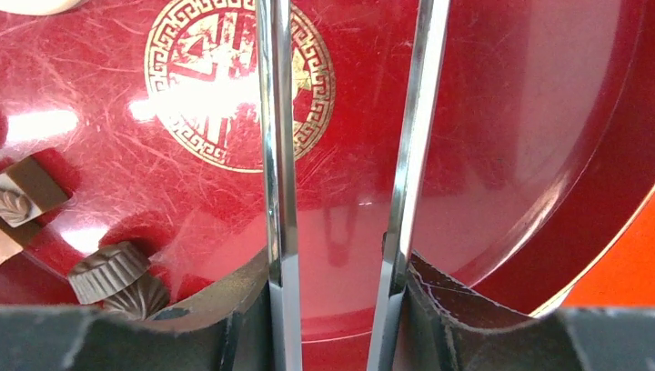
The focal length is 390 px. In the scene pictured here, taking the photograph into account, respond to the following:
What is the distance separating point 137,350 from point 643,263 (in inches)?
7.43

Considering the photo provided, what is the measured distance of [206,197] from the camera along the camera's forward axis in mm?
171

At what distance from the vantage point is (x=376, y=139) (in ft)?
0.507

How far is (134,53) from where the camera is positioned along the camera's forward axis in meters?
0.143

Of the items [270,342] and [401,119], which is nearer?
[270,342]

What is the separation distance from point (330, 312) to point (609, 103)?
152mm

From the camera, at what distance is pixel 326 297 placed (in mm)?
196

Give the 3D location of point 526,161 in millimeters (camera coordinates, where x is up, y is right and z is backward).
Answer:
(10, 80, -155)

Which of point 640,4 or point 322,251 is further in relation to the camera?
point 322,251

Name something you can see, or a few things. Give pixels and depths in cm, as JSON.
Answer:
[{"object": "red plate", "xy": [521, 111], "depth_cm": 14.6}]

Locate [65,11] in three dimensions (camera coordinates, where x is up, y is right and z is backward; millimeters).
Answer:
(59, -89, -137)

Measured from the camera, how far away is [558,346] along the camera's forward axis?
0.032 meters

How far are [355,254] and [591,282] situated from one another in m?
0.114

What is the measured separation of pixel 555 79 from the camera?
0.139 m

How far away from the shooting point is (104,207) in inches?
6.95

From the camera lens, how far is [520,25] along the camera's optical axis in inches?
5.16

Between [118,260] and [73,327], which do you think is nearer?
[73,327]

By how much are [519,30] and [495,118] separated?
32 millimetres
